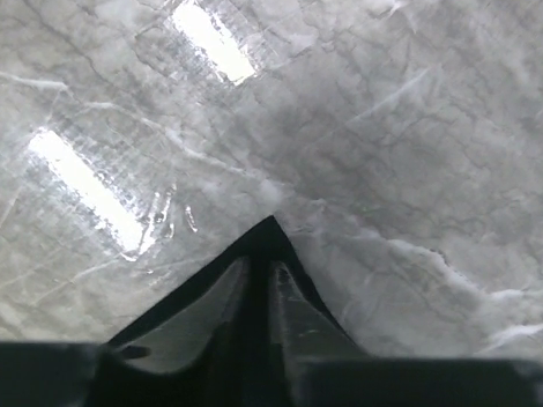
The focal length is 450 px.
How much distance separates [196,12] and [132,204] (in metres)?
0.063

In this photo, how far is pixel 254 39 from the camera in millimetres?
138

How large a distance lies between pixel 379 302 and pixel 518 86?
0.083 m

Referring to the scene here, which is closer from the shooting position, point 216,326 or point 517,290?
point 216,326

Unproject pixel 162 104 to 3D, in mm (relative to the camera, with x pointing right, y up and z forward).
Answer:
(-34, 31, 142)

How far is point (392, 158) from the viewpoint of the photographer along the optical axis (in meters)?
0.145

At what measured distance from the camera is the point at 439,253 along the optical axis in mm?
151

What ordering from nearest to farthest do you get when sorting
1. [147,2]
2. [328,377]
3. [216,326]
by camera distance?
[328,377]
[216,326]
[147,2]

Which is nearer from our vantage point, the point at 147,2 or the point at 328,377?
the point at 328,377

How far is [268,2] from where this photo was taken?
136mm

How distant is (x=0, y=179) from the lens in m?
0.148

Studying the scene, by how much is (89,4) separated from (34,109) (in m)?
0.037

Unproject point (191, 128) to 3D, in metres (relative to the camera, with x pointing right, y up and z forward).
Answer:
(-0.025, 0.023, 0.144)

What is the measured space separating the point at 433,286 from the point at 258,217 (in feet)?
0.213

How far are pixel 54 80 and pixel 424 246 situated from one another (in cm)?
13.0

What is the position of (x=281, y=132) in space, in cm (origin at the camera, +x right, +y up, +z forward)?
(0.3, 2.2, 14.4)

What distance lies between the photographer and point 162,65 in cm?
14.0

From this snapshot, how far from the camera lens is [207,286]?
154 millimetres

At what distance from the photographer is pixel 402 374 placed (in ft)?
0.106

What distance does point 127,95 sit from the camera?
0.142 meters

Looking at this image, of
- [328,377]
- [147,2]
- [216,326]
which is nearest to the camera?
[328,377]

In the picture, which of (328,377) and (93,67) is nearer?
(328,377)

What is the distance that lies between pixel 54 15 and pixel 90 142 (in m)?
0.039
